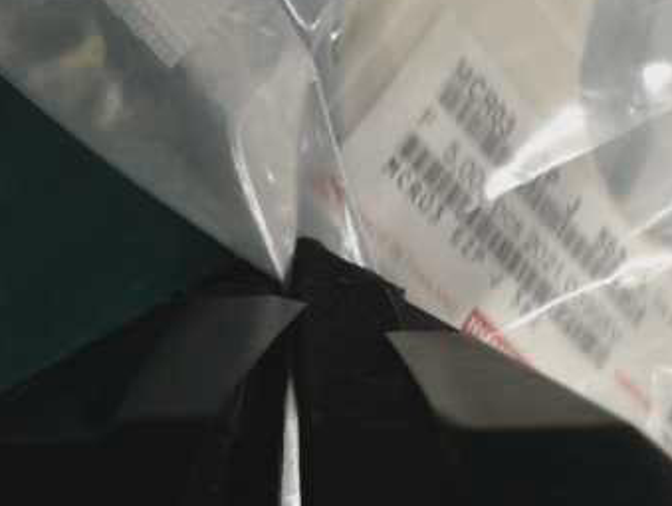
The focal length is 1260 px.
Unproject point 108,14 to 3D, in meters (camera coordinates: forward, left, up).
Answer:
(0.147, 0.027, 0.028)

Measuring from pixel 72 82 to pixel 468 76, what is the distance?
5.4cm

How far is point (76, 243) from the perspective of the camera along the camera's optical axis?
5.98 inches

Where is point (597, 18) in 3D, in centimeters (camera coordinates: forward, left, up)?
(18.0, -3.7, 3.3)

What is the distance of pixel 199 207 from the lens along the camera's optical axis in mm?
154

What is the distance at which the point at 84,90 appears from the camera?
0.149 m

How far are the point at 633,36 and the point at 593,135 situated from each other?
0.016 m

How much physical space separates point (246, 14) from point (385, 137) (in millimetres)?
25

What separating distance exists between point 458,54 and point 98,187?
52 mm

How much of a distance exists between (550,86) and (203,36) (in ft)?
0.171

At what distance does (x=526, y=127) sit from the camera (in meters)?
0.175

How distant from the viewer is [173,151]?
15.3 centimetres

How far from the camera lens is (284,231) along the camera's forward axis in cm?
15.5

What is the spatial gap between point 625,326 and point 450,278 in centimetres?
3.2

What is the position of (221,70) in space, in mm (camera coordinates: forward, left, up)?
(153, 14, 22)

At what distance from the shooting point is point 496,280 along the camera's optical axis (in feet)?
0.576

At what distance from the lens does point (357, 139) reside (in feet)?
0.538

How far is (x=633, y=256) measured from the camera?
18.7 cm
